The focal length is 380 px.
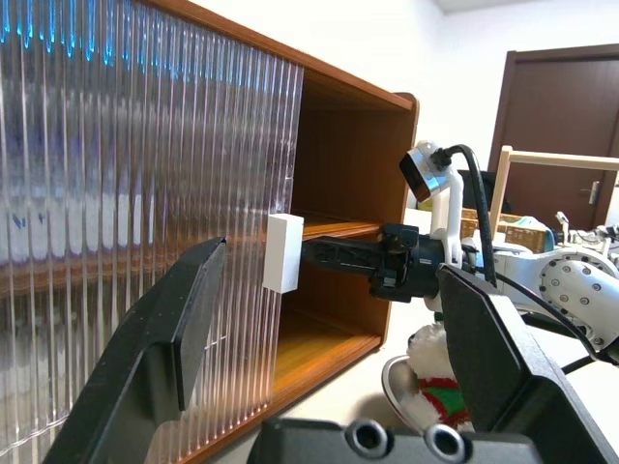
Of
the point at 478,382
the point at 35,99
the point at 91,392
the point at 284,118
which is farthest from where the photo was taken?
the point at 284,118

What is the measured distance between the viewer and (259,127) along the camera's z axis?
0.27m

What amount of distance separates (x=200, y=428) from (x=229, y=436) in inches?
1.15

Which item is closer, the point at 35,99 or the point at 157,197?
the point at 35,99

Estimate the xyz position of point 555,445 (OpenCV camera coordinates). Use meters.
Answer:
(0.044, 0.038, 0.067)

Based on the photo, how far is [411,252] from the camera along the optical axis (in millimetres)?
309

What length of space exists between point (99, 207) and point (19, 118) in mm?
52

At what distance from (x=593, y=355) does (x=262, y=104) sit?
0.32 m

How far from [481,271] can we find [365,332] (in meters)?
0.22

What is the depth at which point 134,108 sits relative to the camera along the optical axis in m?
0.20

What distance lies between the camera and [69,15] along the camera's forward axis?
0.552ft

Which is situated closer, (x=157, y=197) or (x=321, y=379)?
(x=157, y=197)

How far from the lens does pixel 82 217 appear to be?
19.0 cm

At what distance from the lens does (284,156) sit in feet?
0.95

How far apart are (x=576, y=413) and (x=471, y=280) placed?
1.48 inches

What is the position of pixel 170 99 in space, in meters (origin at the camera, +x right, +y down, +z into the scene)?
(-0.078, -0.075, 0.212)

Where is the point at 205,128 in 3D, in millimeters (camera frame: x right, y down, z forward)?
(-64, -64, 233)

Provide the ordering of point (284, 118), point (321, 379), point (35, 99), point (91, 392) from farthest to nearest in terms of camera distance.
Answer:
point (321, 379) → point (284, 118) → point (35, 99) → point (91, 392)

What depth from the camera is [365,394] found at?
396 millimetres

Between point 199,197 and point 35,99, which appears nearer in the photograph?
point 35,99

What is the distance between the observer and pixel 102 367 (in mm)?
65

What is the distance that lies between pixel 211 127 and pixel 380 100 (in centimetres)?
21.3

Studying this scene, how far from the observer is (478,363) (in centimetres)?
8.5
